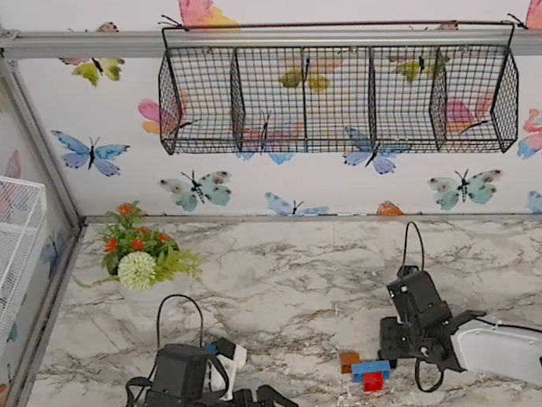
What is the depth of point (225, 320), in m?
1.082
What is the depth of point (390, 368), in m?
0.988
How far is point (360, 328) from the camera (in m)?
1.070
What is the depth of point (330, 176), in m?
1.204
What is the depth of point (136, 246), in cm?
98.5
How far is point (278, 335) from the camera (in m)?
1.057
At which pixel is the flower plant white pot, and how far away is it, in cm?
(148, 265), 94.0 cm
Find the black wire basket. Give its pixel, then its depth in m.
(254, 86), 0.999 m
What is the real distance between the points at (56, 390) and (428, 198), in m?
0.799
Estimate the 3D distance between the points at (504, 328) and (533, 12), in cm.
55.1
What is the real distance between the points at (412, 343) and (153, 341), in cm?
47.4
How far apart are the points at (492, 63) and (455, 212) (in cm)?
37.5
